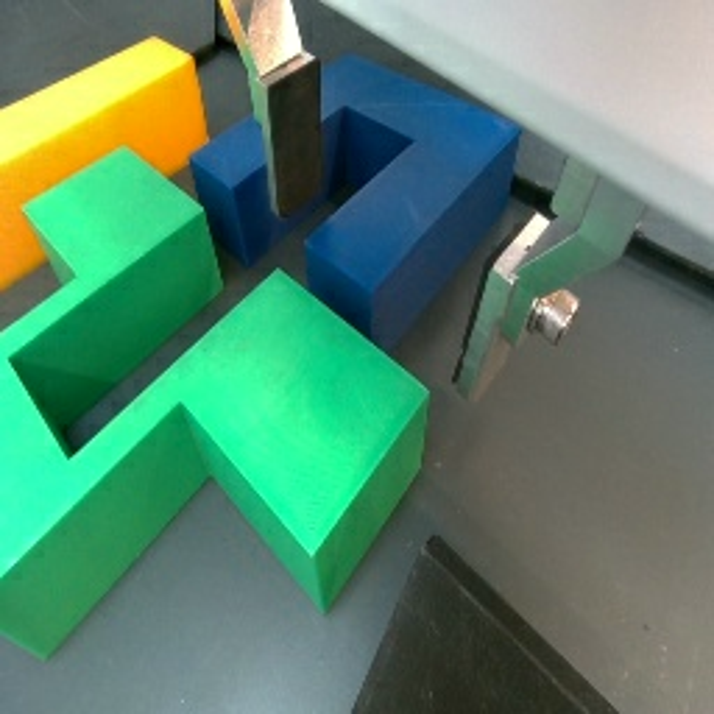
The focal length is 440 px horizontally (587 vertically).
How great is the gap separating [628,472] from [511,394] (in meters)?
0.039

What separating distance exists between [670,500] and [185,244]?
0.565 ft

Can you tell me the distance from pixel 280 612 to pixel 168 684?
0.099ft

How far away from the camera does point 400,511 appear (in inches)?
5.17

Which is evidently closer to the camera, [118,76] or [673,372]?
[673,372]

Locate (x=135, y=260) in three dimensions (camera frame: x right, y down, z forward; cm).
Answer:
(-7.3, -2.5, 14.8)

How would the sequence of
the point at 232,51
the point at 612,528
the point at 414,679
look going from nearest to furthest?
the point at 414,679
the point at 612,528
the point at 232,51

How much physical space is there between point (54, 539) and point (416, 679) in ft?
0.283

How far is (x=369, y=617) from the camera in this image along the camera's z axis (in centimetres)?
11.7

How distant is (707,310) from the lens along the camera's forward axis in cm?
16.7

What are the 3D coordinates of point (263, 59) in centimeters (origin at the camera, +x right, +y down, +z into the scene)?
(-2.9, -7.6, 14.7)

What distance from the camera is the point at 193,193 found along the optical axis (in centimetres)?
22.2

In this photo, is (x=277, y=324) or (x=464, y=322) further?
(x=464, y=322)

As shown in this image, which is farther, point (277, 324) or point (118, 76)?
point (118, 76)

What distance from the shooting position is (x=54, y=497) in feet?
0.341

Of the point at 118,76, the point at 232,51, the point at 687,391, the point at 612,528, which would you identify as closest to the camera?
the point at 612,528

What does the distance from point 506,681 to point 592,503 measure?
6.9cm

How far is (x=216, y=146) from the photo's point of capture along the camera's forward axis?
183mm

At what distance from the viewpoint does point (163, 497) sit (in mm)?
126

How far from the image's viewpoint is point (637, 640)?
4.37 inches

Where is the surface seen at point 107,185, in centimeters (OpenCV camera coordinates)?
(-9.6, -5.2, 17.2)

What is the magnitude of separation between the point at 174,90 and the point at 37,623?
18.5 centimetres

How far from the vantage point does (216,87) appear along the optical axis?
0.279m
